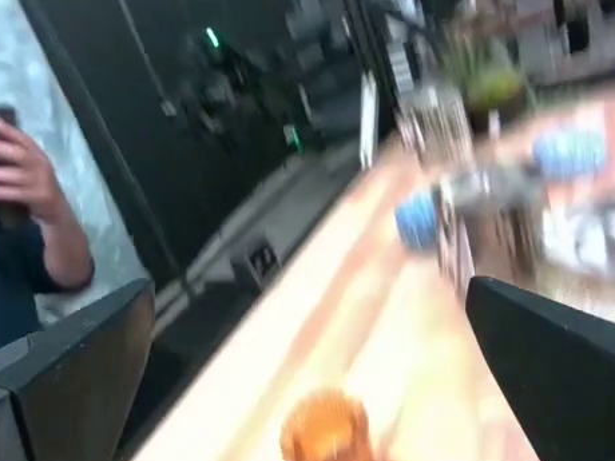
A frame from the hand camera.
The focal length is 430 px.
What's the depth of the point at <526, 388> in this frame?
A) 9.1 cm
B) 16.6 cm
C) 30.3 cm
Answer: A) 9.1 cm
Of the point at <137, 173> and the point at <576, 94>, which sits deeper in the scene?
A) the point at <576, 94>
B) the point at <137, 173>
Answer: B) the point at <137, 173>
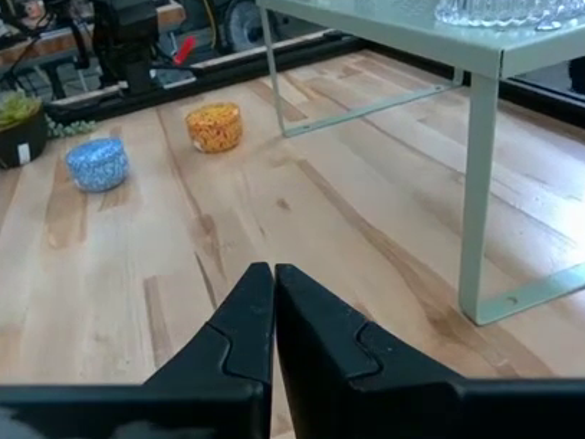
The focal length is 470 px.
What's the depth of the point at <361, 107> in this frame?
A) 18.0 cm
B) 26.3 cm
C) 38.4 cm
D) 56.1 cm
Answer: D) 56.1 cm
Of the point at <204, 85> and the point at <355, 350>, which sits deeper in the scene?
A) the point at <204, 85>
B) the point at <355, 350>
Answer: A) the point at <204, 85>
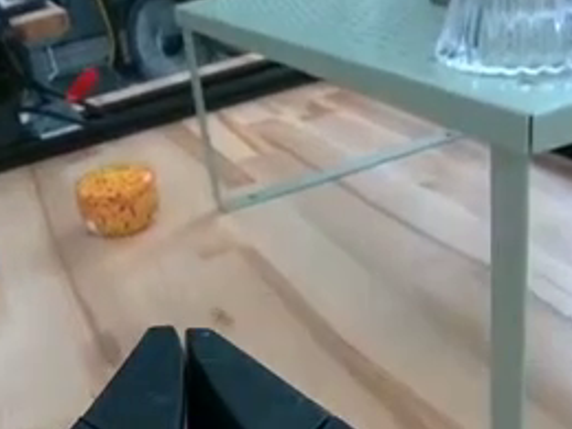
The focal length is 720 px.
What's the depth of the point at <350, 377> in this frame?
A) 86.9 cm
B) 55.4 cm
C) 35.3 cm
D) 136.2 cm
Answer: C) 35.3 cm
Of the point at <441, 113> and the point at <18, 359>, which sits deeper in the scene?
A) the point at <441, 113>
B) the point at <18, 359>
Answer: B) the point at <18, 359>
